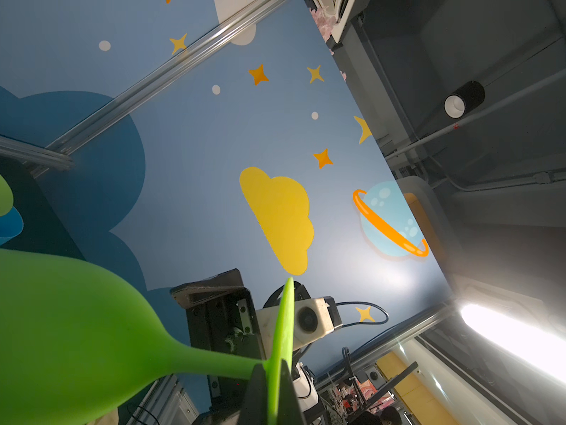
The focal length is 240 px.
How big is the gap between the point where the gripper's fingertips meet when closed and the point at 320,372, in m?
0.82

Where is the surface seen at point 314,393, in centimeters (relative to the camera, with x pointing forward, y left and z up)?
(47.3, -6.4, -35.3)

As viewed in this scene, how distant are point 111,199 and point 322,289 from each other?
0.72 metres

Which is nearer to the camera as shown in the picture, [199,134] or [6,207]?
[6,207]

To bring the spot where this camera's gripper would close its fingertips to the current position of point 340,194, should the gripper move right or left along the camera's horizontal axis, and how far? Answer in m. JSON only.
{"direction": "right", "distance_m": 0.185}

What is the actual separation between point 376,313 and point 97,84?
1008 mm

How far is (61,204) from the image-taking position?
701 millimetres

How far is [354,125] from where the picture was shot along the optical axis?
0.78m

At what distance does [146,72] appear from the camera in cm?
67.6

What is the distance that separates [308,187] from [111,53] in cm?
58.7

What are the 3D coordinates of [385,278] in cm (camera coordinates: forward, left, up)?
(79.0, -33.2, -20.6)

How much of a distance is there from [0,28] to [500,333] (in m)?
1.18

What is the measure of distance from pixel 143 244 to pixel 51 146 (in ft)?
1.19

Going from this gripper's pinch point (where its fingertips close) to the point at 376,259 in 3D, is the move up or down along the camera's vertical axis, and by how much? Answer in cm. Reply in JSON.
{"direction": "down", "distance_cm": 8.7}

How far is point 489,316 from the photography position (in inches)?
25.19

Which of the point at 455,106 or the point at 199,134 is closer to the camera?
the point at 199,134

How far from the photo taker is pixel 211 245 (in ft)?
2.43

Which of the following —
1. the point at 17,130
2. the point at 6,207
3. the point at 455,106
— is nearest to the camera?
the point at 6,207

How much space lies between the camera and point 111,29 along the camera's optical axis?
1.723 feet

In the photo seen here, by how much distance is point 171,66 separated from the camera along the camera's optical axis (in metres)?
0.70

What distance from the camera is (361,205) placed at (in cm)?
78.2

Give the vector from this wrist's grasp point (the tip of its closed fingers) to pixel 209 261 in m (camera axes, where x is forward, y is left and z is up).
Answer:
(0.653, 0.231, -0.092)

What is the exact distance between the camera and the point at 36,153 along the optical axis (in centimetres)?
61.4

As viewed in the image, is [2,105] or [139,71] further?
[139,71]

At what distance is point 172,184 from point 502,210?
2884 mm

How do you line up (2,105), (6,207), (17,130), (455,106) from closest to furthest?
(6,207) → (2,105) → (17,130) → (455,106)

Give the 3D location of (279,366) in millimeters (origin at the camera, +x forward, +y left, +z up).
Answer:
(80, 2, -51)
